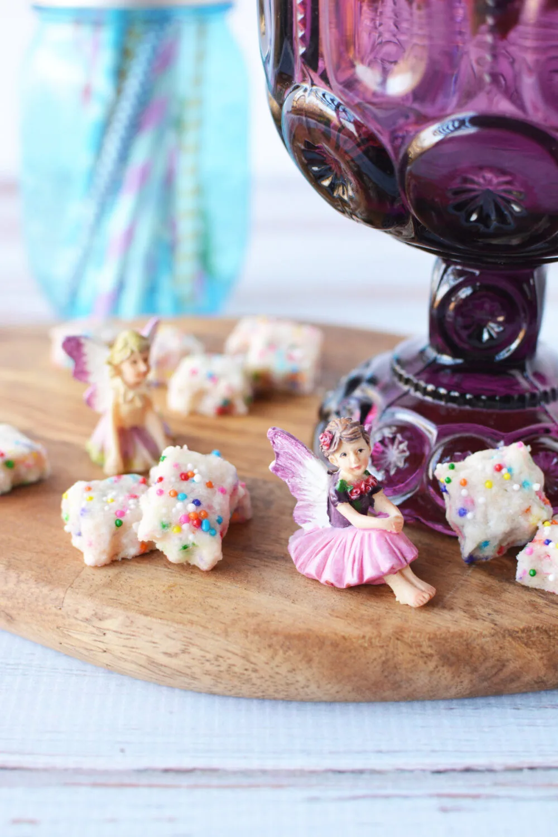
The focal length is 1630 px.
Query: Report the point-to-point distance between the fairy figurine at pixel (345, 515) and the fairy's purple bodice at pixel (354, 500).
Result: 4 millimetres.
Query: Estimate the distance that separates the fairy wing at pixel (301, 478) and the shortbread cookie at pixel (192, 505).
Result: 22 millimetres.
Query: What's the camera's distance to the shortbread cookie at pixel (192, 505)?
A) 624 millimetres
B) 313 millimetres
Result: B
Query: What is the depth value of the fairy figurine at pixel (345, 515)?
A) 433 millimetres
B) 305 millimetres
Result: B
